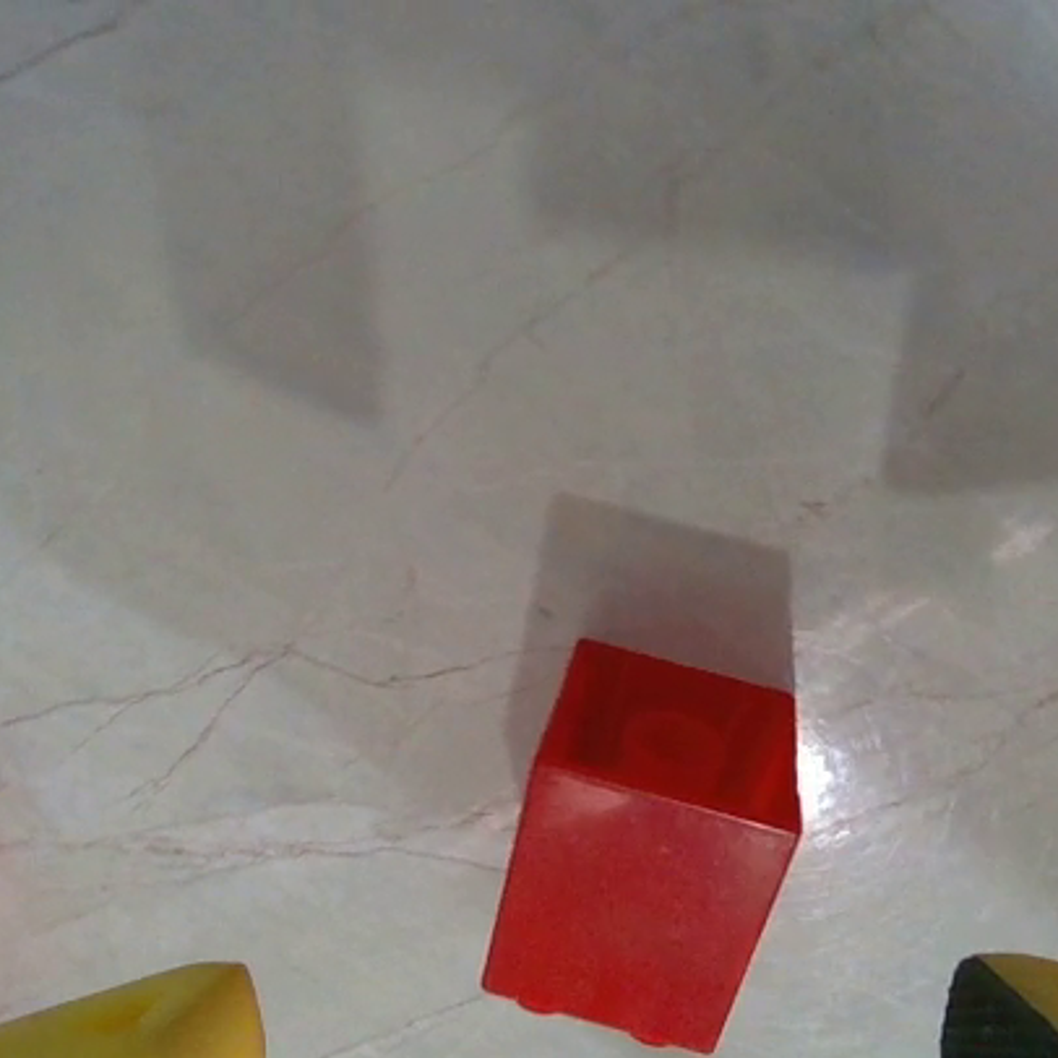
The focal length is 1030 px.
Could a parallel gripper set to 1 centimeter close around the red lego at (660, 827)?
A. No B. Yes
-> A
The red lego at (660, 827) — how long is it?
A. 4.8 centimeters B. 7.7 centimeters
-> A
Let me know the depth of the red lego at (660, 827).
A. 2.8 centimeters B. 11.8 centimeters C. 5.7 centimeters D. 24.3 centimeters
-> B
